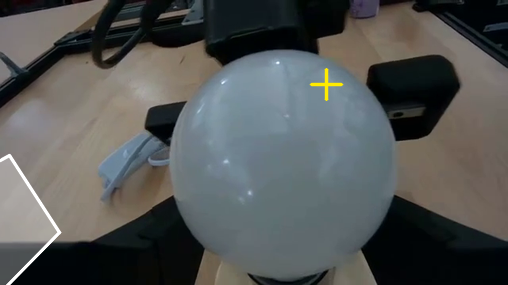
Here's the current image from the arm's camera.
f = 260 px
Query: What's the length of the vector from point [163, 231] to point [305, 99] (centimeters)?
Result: about 4.7 cm
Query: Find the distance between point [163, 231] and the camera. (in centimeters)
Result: about 6.2 cm
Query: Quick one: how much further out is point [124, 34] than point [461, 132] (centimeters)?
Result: about 29.9 cm
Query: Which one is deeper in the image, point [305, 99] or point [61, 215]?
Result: point [61, 215]
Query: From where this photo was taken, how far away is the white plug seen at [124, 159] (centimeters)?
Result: about 24.9 cm
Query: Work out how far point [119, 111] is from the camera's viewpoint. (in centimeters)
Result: about 35.2 cm
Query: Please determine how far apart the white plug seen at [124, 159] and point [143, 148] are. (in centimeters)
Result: about 2.0 cm
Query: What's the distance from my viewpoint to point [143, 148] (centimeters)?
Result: about 25.5 cm
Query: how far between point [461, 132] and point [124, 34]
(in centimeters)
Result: about 59.4 cm
